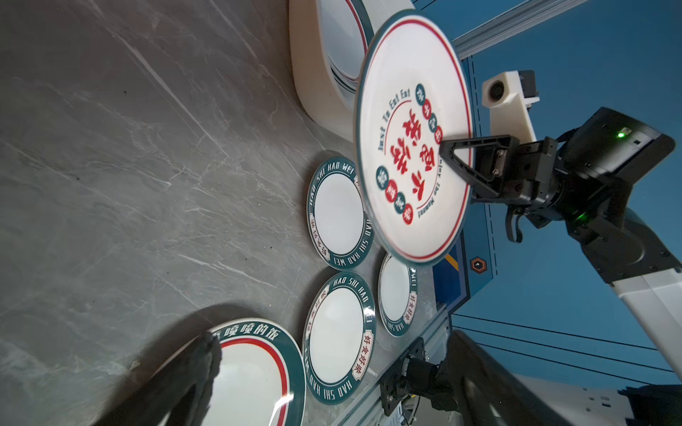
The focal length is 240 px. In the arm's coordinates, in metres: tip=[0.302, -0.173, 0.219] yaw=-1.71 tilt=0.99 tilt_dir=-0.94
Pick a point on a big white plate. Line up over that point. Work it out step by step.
Big white plate: at (402, 147)
Going straight down, the gripper lands at: (171, 290)
Gap right in the image ≈ 0.113 m
Gap up in the image ≈ 0.117 m
Image right, in the arm's axes = (cos(yaw), sin(yaw)) = (cos(-1.71), sin(-1.71)) = (-0.139, -0.990)
Image up, in the arm's axes = (-sin(yaw), cos(yaw)) = (0.990, -0.139)
Move = gap right × image right + gap up × image up = 0.113 × (-0.139, -0.990) + 0.117 × (0.990, -0.139) = (0.100, -0.128) m
Target = tip + move = (0.302, -0.173) + (0.100, -0.128) = (0.402, -0.301) m
Distance to move = √(0.100² + (-0.128)²) = 0.162 m
Lined up already (within 0.02 m)? 0.162 ≥ 0.02, so no
